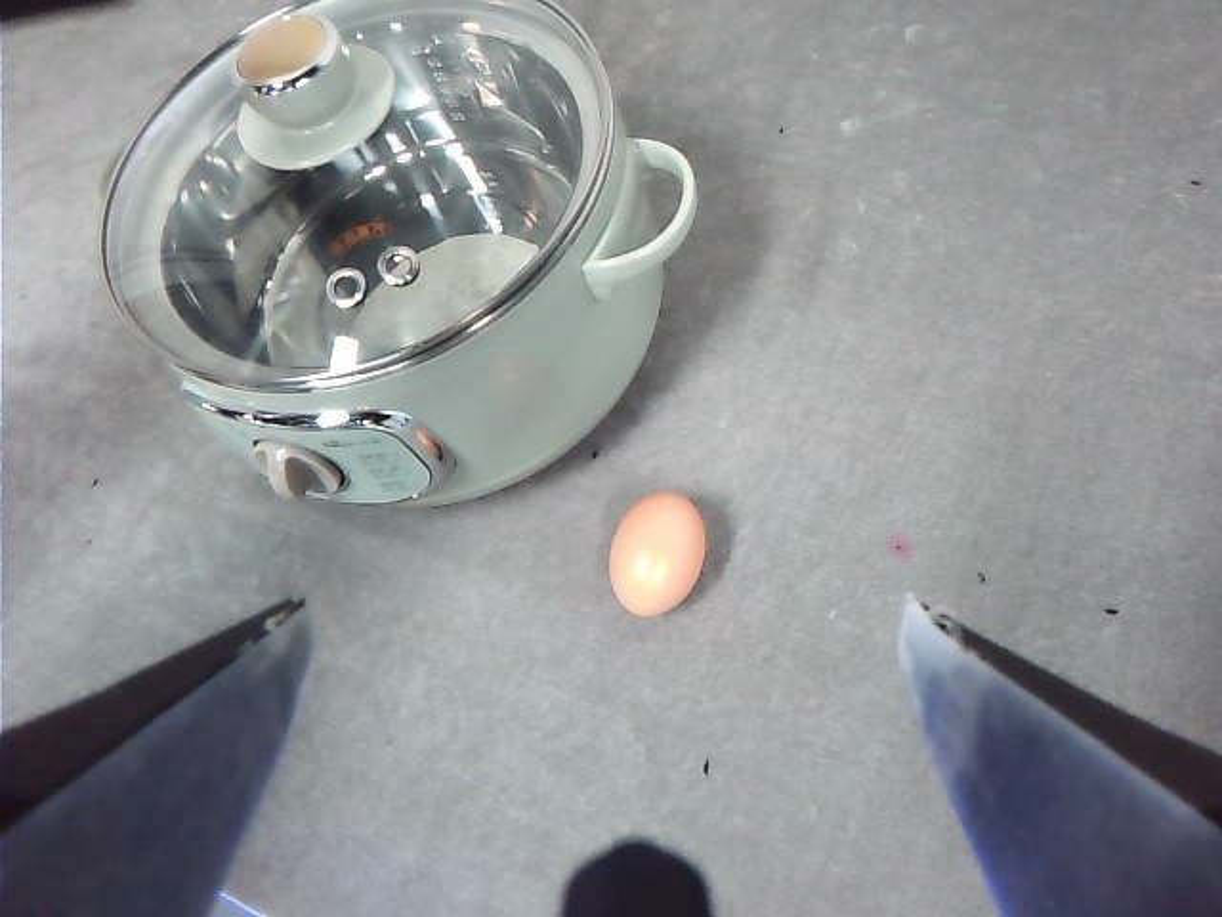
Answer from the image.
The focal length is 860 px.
- more distant of the egg at (659, 543) / the lid at (358, 182): The lid
- the knob at (298, 472) depth value: 37.5 centimetres
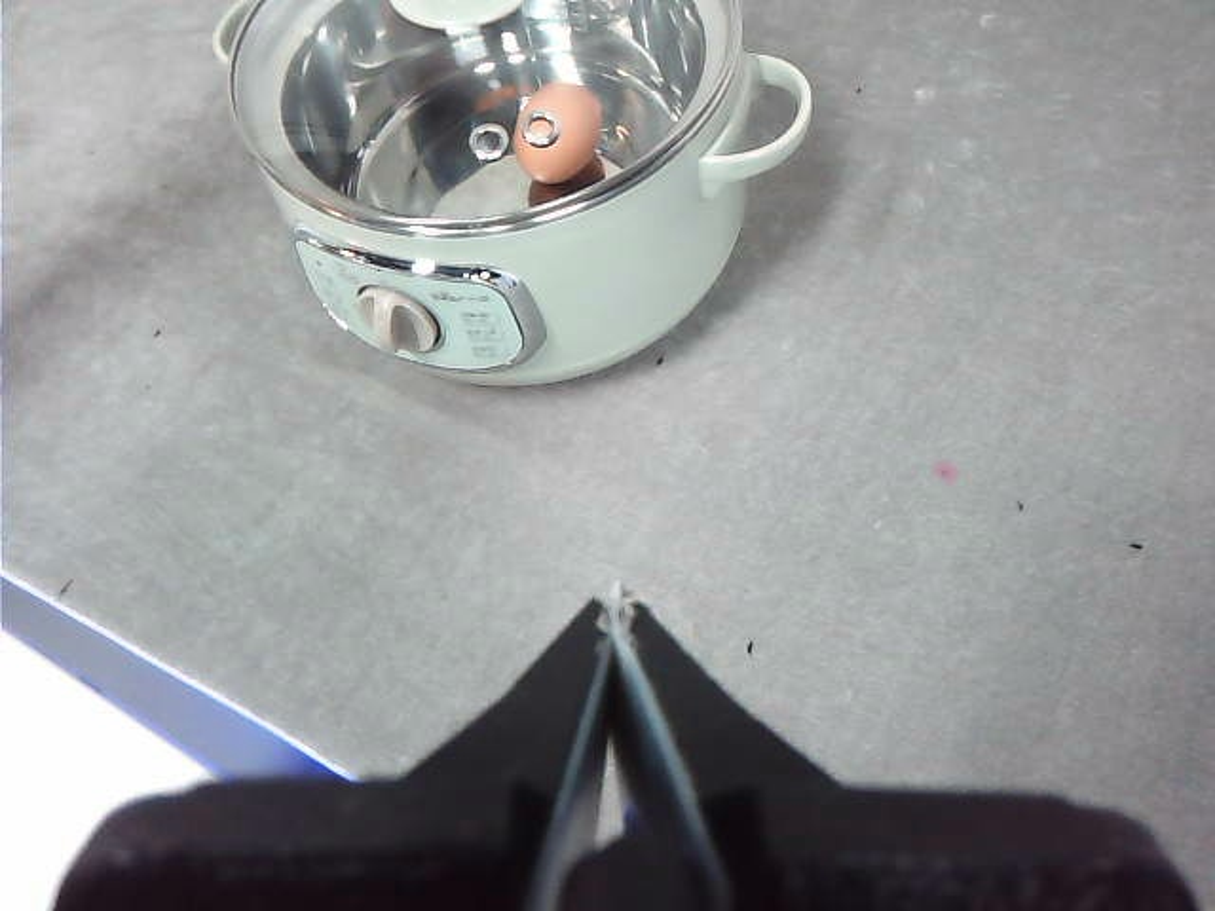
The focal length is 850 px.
- more distant of the pot at (490, 276) / the lid at (382, 118): The lid
- the knob at (403, 323) depth value: 38.8 centimetres
